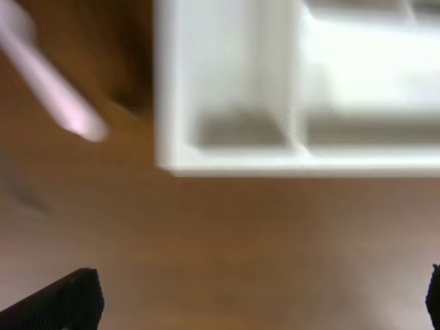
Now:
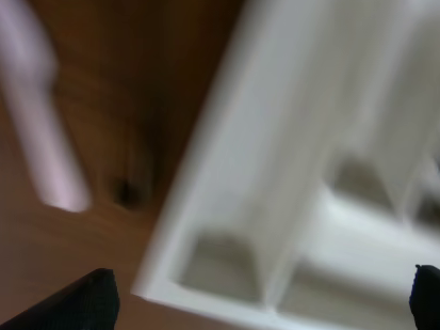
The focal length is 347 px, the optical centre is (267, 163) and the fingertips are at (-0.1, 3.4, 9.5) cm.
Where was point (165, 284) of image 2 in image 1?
[185, 148]
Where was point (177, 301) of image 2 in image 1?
[204, 164]
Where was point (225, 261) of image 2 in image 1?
[244, 131]
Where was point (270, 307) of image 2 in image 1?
[298, 146]
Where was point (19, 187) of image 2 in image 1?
[39, 123]
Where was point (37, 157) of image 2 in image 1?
[42, 90]
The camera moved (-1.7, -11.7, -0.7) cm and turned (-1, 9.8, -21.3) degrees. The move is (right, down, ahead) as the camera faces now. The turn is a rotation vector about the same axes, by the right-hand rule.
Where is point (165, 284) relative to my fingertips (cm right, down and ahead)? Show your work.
Match in image 1: (185, 148)
Lens distortion: small
With the camera's turn undone = (185, 148) rotated by (1, -9.8, 21.3) degrees = (133, 99)
Shift in y = 99 − 284 = -185 px
Pixels from centre = 99 − 163 = -64 px
Depth = (focal length × move down − pixels from centre × move ahead) / shift = (347 × (-11.7) − (-64) × (-0.7)) / (-185) = (-4059.9 − 44.8) / (-185) = -4104.7 / (-185) = 22.2 cm
Right of the camera = (x − centre x) × depth / focal length = (165 − 267) × 22.2 / 347 = -6.5 cm
Down from the camera = (y − centre y) × depth / focal length = (284 − 163) × 22.2 / 347 = 7.7 cm
Offset = (right, down, depth) − fingertips = (-6.5, 7.7, 22.2) − (-0.1, 3.4, 9.5) = (-6.4, 4.3, 12.7) cm
Between the fingers? no
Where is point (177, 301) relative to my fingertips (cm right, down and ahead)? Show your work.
Match in image 1: (204, 164)
Lens distortion: small
With the camera's turn undone = (204, 164) rotated by (1, -9.8, 21.3) degrees = (147, 123)
Shift in y = 123 − 301 = -178 px
Pixels from centre = 123 − 163 = -40 px
Depth = (focal length × move down − pixels from centre × move ahead) / shift = (347 × (-11.7) − (-40) × (-0.7)) / (-178) = (-4059.9 − 28) / (-178) = -4087.9 / (-178) = 23.0 cm
Right of the camera = (x − centre x) × depth / focal length = (177 − 267) × 23.0 / 347 = -6.0 cm
Down from the camera = (y − centre y) × depth / focal length = (301 − 163) × 23.0 / 347 = 9.1 cm
Offset = (right, down, depth) − fingertips = (-6.0, 9.1, 23.0) − (-0.1, 3.4, 9.5) = (-5.9, 5.7, 13.5) cm
Between the fingers? no
